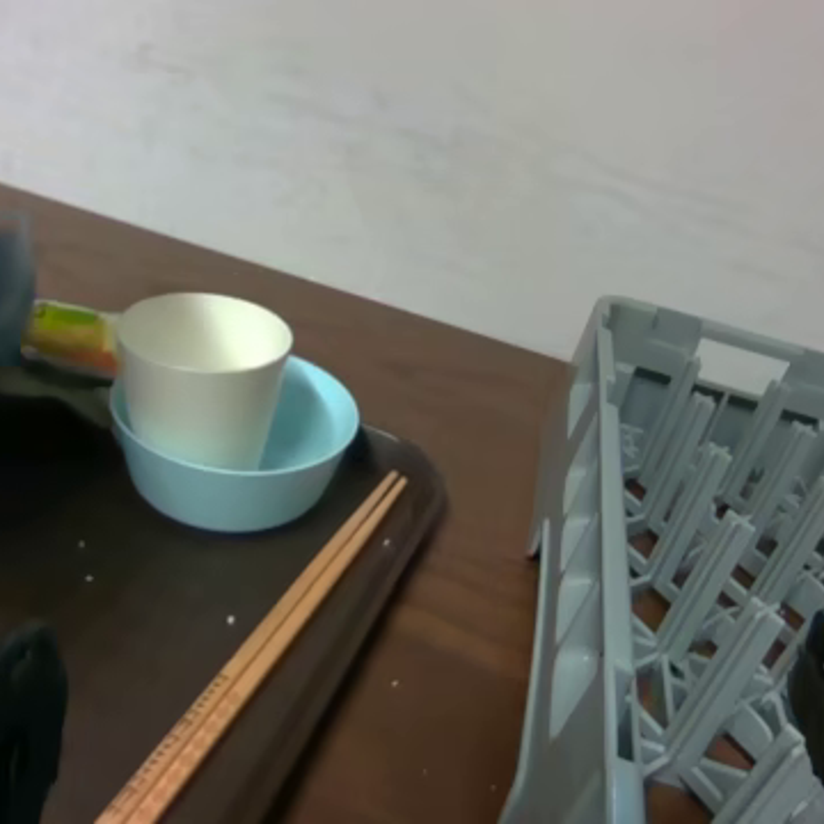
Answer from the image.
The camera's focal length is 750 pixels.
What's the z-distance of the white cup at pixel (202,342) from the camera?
34.8 centimeters
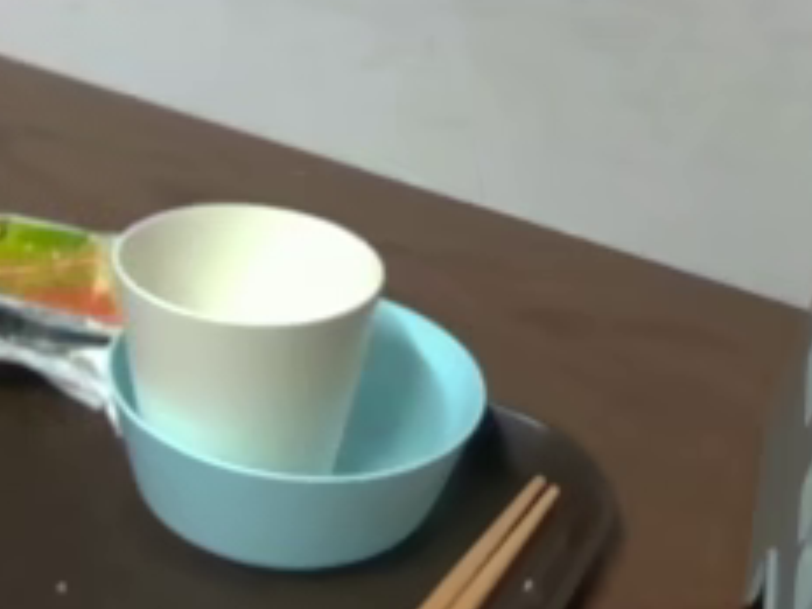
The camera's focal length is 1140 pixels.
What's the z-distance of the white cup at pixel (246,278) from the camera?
34.9 centimeters
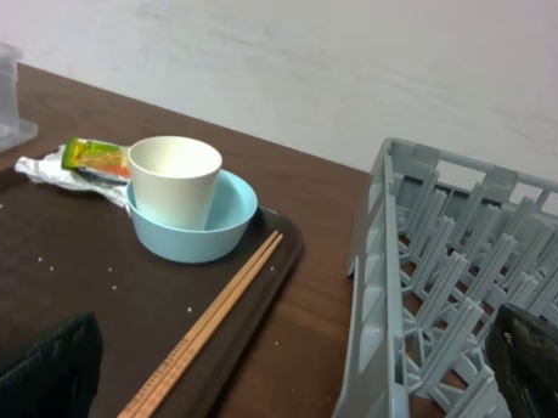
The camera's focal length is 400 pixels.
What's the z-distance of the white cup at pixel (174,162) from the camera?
34.9 centimeters
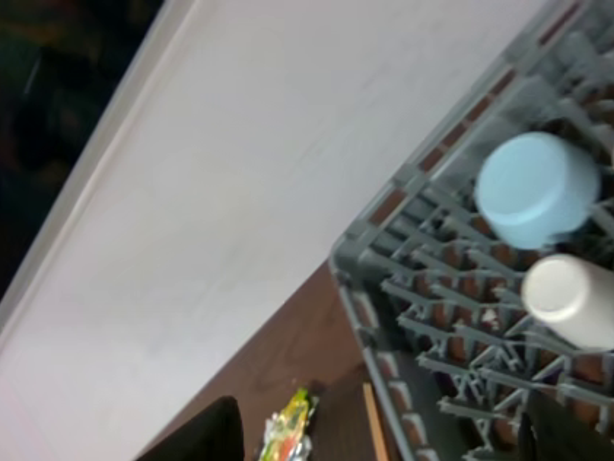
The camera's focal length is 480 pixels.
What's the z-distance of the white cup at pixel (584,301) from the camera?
36.0 centimeters
